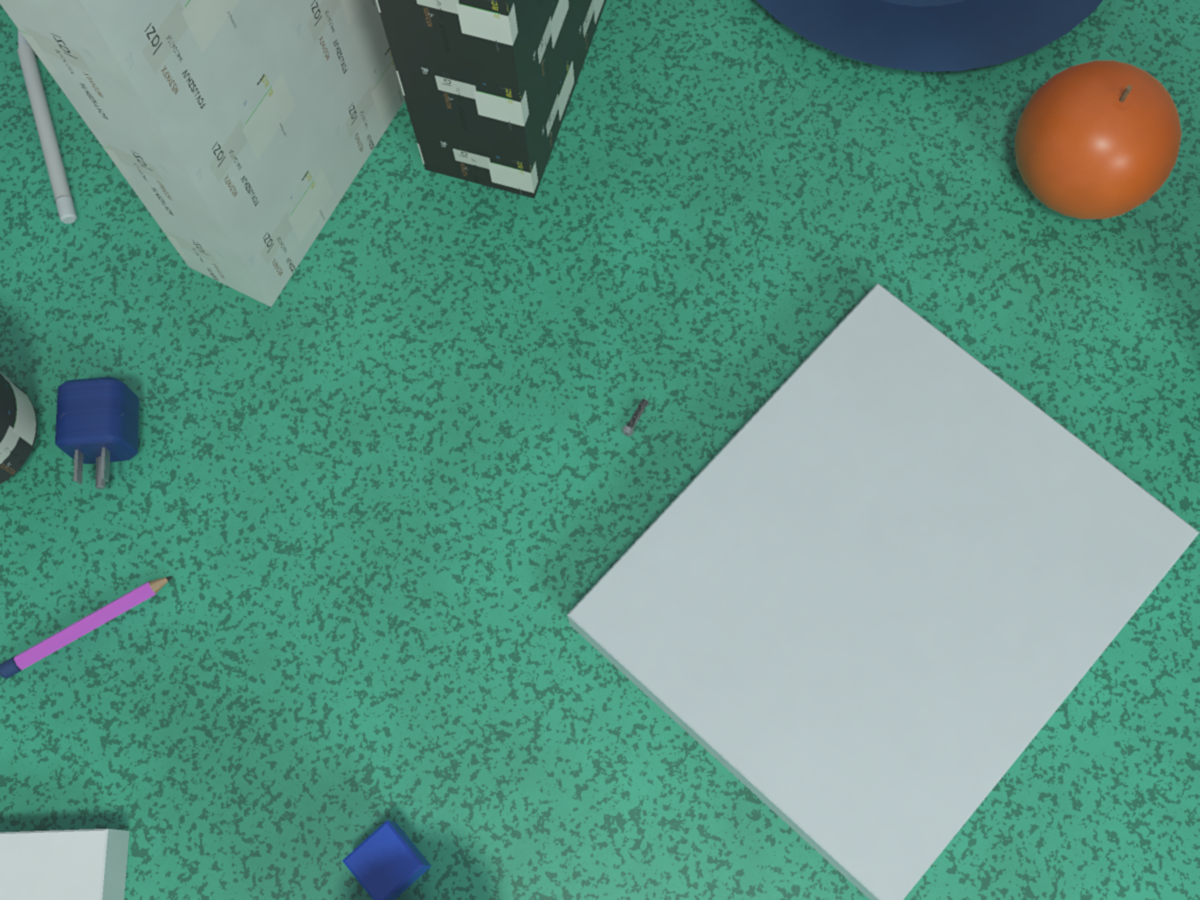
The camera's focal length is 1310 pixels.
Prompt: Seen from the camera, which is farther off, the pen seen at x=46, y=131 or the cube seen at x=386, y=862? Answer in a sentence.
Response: Of the pair the pen seen at x=46, y=131 and the cube seen at x=386, y=862, the one farther out is the pen.

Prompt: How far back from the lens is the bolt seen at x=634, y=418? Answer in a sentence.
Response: The camera is separated from the bolt seen at x=634, y=418 by 0.635 m.

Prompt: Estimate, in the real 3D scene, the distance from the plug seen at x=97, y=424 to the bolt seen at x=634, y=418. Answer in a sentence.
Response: The direct distance between the plug seen at x=97, y=424 and the bolt seen at x=634, y=418 works out to 0.252 m.

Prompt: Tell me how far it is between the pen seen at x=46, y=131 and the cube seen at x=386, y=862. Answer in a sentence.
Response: The straight-line distance between the pen seen at x=46, y=131 and the cube seen at x=386, y=862 is 0.421 m.

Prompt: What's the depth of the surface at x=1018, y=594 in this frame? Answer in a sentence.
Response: The distance from the camera to the surface at x=1018, y=594 is 0.583 m.

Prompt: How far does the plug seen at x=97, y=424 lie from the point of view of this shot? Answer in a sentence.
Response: The plug seen at x=97, y=424 is at a depth of 0.610 m.

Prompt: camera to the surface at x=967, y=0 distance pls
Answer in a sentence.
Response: Relative to the camera, the surface at x=967, y=0 sits at a depth of 0.707 m.

